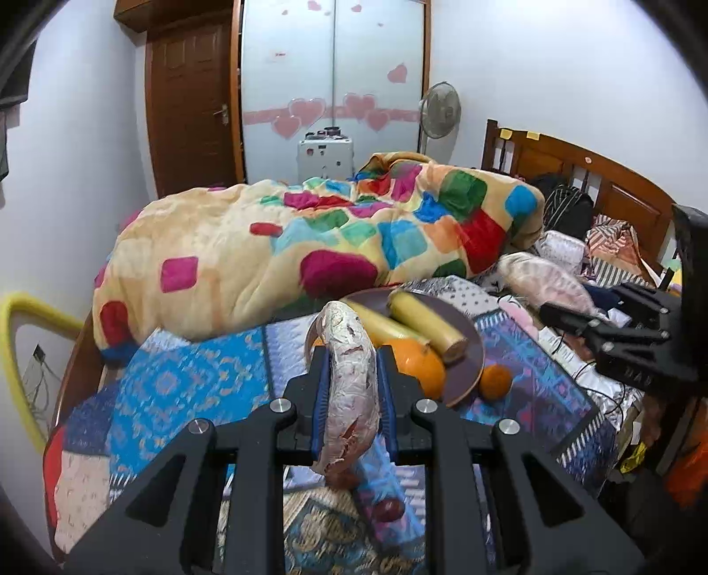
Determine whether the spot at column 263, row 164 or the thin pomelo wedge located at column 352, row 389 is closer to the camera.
The thin pomelo wedge located at column 352, row 389.

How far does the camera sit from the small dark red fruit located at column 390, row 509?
149 mm.

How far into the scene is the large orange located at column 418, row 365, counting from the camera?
203 mm.

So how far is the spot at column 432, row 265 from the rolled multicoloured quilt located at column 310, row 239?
275 mm.

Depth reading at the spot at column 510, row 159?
1315 mm.

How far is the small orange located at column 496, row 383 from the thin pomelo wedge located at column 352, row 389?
195 mm.

